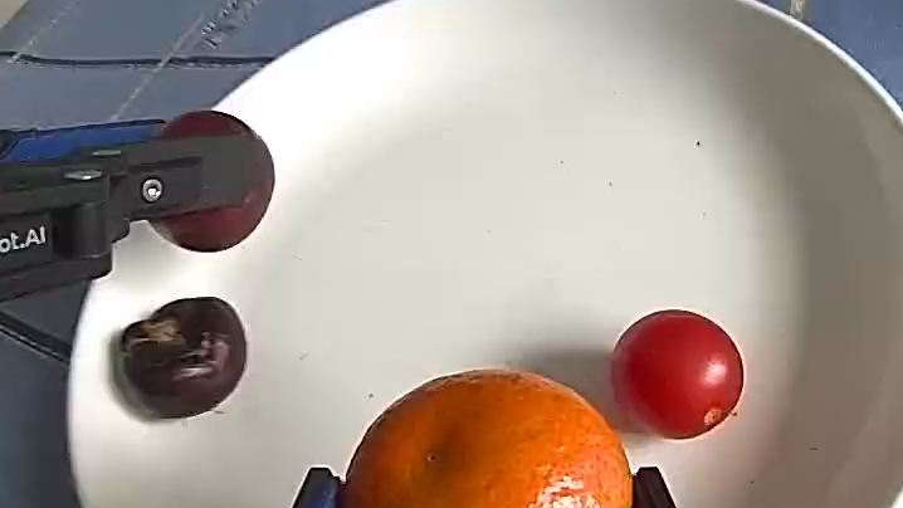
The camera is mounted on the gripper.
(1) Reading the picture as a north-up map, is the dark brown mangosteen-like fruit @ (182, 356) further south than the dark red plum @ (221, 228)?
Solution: yes
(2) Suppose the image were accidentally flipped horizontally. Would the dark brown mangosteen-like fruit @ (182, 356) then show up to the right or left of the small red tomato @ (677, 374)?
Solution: right
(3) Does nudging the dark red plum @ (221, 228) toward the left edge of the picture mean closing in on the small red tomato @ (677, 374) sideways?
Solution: no
